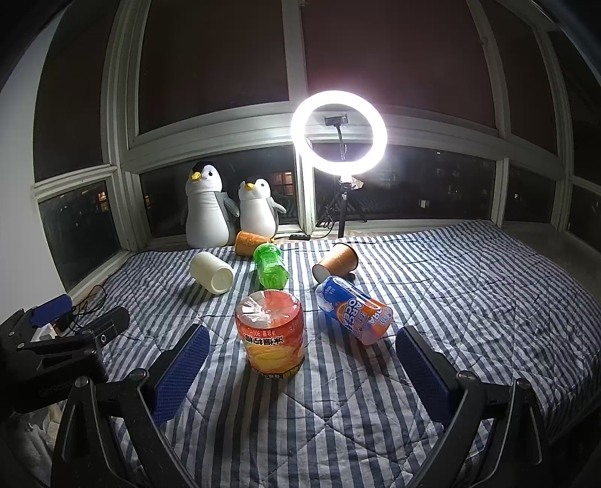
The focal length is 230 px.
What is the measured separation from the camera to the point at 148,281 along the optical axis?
552 mm

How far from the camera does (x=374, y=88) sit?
0.62 m

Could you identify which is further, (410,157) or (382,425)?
(410,157)

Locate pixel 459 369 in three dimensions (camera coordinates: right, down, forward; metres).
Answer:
(0.232, 0.161, 0.253)

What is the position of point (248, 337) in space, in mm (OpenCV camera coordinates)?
(-63, 91, 258)

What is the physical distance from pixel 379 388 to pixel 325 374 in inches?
3.02

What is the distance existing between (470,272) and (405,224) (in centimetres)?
40.6

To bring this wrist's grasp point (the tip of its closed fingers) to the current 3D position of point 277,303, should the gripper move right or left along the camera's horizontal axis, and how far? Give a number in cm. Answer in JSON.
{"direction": "left", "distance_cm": 3.3}

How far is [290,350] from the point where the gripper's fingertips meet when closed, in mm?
166

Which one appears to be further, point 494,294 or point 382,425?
point 494,294

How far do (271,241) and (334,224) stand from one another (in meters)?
0.24

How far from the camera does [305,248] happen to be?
67.7 cm

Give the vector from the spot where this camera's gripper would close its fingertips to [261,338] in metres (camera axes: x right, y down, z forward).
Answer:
(-0.047, 0.053, 0.123)

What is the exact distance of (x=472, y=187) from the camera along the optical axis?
2.588ft

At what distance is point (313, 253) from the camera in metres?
0.65

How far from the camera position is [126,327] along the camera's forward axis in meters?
0.13

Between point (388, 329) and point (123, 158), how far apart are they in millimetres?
1052

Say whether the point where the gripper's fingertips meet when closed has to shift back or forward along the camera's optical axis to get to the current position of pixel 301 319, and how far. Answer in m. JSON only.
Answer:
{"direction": "forward", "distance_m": 0.150}

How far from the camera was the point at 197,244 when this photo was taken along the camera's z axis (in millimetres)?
724

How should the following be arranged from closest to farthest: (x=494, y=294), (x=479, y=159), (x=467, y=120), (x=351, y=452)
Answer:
1. (x=351, y=452)
2. (x=494, y=294)
3. (x=467, y=120)
4. (x=479, y=159)

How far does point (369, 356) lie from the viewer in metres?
0.31

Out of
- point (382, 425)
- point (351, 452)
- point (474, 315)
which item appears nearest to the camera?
point (351, 452)

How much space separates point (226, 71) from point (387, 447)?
1.01 m

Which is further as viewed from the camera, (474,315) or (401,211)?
(401,211)

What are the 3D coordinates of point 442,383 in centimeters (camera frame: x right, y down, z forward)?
(5.1, 4.5, 6.4)

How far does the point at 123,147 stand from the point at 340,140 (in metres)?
0.83

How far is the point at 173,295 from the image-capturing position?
488 mm
